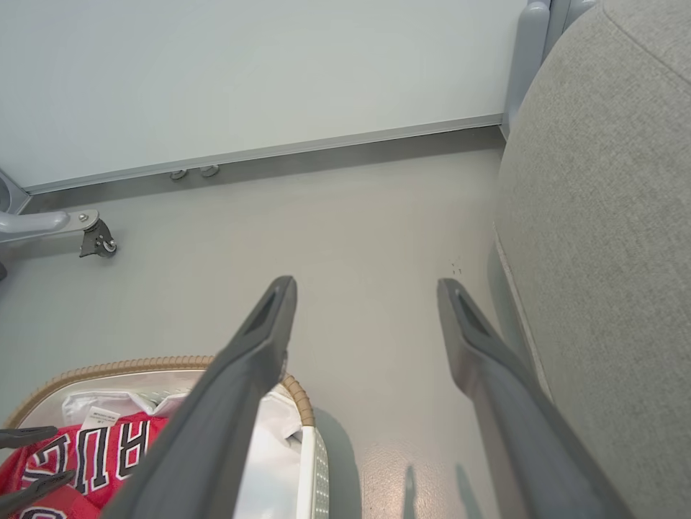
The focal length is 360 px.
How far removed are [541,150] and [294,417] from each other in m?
0.303

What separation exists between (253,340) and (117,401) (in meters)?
0.351

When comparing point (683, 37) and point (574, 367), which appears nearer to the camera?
point (683, 37)

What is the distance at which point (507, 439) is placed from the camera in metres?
0.063

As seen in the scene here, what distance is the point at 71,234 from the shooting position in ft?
2.329

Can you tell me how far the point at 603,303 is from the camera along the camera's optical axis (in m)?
0.190

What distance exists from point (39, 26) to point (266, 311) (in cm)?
64.0

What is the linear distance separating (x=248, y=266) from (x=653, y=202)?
1.681 ft

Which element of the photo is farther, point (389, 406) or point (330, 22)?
point (330, 22)

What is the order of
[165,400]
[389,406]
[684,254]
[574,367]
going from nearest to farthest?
[684,254] < [574,367] < [165,400] < [389,406]

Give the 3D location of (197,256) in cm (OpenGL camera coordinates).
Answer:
(-25.1, 0.4, -60.6)

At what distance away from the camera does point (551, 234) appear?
0.244m

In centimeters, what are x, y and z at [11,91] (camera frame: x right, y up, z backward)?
(-52.8, 26.4, -54.3)

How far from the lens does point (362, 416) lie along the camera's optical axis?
40.6 cm

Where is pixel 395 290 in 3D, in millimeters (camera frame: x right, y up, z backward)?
(71, -43, -497)

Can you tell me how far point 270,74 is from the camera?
526mm

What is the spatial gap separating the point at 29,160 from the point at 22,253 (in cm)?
19.3

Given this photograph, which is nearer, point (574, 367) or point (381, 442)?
point (574, 367)

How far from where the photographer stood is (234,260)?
0.587 m

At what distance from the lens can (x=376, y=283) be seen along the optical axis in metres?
0.509

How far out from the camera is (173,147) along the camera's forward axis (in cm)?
62.6

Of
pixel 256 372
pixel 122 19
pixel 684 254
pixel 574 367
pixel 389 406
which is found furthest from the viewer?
pixel 122 19

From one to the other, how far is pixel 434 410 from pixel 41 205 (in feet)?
2.922
